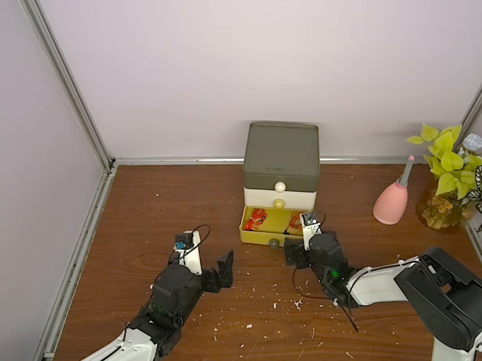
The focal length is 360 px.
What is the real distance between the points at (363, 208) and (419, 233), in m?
0.177
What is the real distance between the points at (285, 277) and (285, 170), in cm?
28.9
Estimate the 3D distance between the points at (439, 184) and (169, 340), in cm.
70.8
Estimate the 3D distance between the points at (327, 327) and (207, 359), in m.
0.300
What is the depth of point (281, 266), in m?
0.984
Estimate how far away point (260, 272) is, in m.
0.971
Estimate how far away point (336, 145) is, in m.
1.259
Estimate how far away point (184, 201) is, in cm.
113.8
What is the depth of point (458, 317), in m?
0.494
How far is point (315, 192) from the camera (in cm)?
95.9
